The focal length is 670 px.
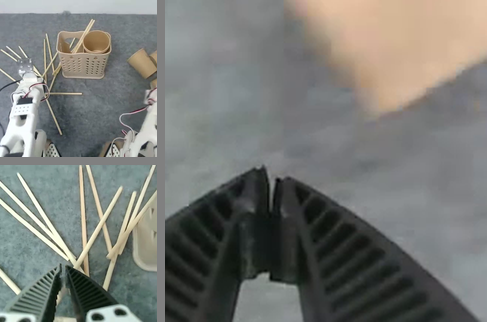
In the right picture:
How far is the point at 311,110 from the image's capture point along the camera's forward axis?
0.585 feet

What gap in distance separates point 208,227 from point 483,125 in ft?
0.313

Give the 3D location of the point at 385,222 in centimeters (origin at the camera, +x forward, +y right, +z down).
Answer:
(18.4, 1.6, 1.6)

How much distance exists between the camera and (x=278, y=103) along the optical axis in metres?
0.177

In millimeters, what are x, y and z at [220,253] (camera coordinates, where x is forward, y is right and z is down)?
(109, -17, 15)

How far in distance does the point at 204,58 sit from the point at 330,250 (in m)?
0.079

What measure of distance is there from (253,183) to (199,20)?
0.063 m

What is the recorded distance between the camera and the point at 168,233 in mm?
111

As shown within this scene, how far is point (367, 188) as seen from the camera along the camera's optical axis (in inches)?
7.19

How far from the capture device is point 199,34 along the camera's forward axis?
6.78 inches

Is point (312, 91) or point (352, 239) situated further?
point (312, 91)

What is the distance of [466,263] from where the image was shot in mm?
188

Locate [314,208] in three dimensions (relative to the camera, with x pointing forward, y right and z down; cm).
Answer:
(12.5, -0.2, 0.9)

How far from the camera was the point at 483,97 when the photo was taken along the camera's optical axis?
0.185m

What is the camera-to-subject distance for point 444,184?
0.609 ft

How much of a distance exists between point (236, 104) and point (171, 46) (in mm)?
23

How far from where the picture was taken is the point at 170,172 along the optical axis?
0.175m

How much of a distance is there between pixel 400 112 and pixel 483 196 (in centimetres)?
3.3

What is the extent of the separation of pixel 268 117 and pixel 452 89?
0.051m
